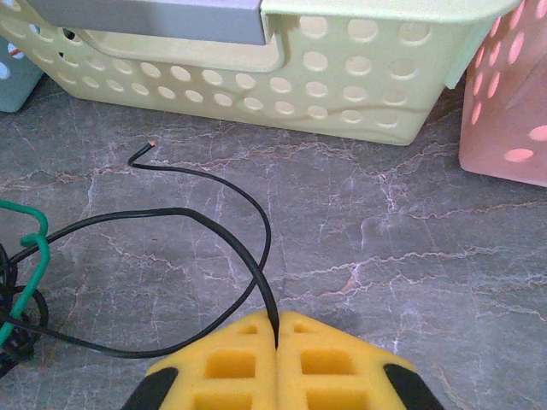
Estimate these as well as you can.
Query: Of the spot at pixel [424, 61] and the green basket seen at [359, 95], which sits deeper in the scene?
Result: The green basket seen at [359, 95]
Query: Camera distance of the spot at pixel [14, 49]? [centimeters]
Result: ~18.0 centimeters
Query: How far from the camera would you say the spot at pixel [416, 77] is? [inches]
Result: ~4.3 inches
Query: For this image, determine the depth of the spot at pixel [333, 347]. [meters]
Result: ~0.071 meters
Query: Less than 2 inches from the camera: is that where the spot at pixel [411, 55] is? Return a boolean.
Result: False
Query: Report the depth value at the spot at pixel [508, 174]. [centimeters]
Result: ~13.5 centimeters
